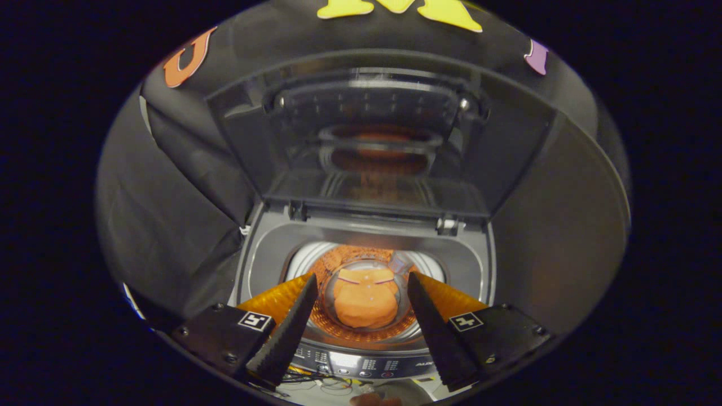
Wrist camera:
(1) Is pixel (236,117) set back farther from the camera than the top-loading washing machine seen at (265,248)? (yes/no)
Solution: no
